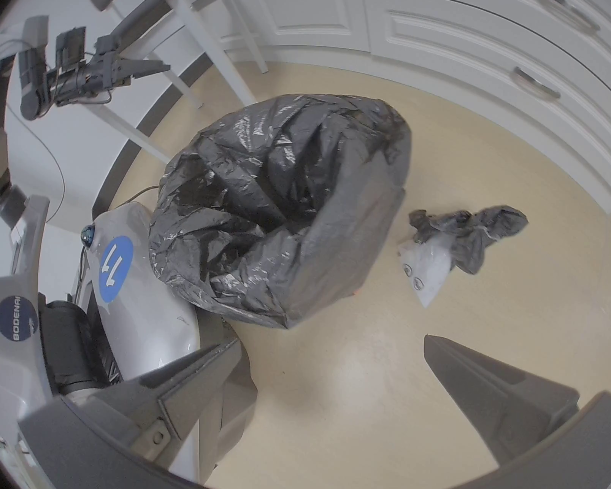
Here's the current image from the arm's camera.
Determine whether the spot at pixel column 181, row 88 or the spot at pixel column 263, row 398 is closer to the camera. The spot at pixel column 263, row 398 is closer to the camera.
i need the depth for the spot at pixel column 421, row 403 That's 10.4 inches.
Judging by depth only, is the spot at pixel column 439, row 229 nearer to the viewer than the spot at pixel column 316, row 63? Yes
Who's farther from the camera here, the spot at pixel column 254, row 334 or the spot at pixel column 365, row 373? I'd go with the spot at pixel column 254, row 334.
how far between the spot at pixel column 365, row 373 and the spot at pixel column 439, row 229 Looks like 11.2 inches.
